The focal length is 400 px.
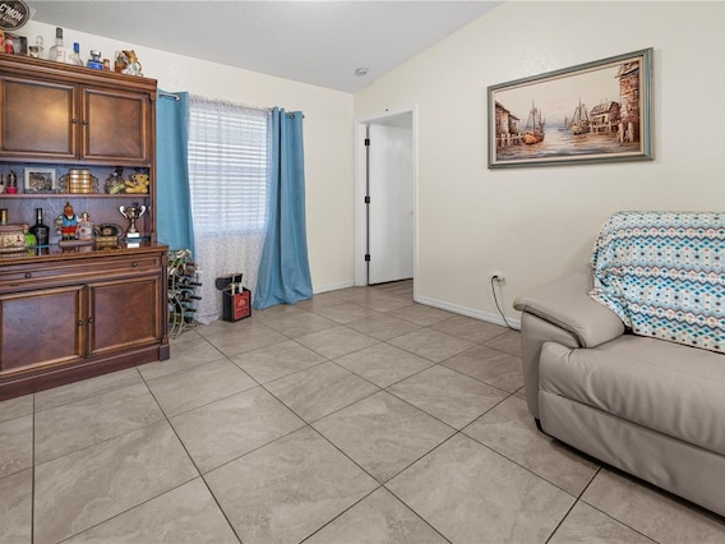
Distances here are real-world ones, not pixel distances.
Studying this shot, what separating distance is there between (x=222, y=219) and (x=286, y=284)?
96cm

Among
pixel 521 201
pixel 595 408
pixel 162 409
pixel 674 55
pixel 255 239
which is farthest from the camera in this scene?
pixel 255 239

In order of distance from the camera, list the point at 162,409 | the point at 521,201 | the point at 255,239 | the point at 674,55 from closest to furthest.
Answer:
the point at 162,409, the point at 674,55, the point at 521,201, the point at 255,239

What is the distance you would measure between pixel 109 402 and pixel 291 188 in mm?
2738

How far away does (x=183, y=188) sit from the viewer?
3482 mm

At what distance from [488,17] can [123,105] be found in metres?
2.99

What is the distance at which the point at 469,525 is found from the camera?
1.36 meters

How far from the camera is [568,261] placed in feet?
10.2

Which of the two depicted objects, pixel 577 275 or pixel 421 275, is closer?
pixel 577 275

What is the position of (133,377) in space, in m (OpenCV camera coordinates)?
(-1.46, 0.67, 2.48)

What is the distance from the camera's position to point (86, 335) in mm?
2409

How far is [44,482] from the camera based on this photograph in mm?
1537

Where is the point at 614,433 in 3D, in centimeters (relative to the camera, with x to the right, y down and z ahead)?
(99, 63, 158)

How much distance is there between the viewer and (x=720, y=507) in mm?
1358

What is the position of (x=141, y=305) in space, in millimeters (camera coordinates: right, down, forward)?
(-1497, 228, 2633)

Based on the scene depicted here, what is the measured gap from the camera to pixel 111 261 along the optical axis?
250 cm

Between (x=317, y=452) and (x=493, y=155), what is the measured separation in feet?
9.33

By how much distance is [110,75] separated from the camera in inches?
101

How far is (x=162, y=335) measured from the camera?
274 centimetres

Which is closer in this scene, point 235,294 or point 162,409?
point 162,409

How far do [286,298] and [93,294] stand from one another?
2.03 meters

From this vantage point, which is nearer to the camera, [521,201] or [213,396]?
[213,396]

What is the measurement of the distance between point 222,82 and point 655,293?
381 centimetres
